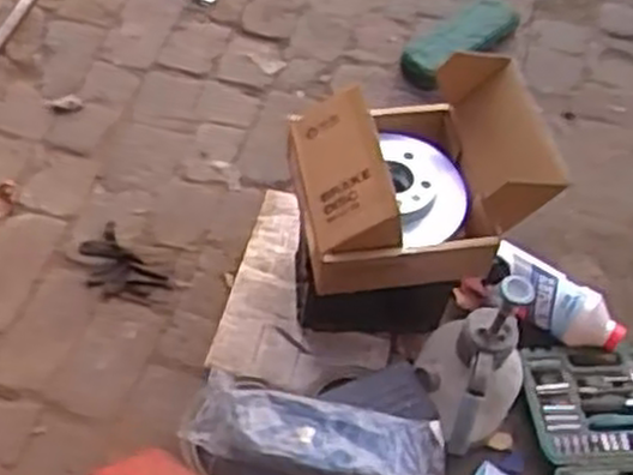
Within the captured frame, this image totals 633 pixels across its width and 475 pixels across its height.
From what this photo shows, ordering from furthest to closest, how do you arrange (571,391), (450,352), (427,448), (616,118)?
1. (616,118)
2. (571,391)
3. (450,352)
4. (427,448)

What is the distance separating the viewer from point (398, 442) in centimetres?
114.2

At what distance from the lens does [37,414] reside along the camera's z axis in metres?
1.331

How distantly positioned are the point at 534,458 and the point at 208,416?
1.680 feet

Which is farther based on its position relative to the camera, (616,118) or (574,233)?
(616,118)

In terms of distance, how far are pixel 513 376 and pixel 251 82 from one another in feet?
2.728

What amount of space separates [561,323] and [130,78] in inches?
35.53

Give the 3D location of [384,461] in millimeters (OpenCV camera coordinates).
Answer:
(83, 275, 1131)

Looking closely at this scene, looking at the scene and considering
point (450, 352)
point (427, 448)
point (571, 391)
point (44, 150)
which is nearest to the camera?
point (427, 448)

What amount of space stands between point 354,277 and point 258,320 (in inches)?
10.65

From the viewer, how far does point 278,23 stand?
1.909 m

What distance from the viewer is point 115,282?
4.820 ft

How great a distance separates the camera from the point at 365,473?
1125 millimetres

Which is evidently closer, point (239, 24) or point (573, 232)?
point (573, 232)

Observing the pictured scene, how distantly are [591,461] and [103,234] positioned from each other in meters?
0.844

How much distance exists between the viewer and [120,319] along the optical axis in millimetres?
1435

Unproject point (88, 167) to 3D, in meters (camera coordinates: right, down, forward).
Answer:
(-0.406, -0.125, 1.602)

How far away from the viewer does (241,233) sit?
1.562m

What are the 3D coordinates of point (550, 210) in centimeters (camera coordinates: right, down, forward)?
(41.2, -4.8, 163.7)

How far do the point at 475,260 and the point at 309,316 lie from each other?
12.74 inches

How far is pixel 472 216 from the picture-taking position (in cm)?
126.9

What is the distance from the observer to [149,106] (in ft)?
5.627

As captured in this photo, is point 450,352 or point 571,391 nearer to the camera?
point 450,352
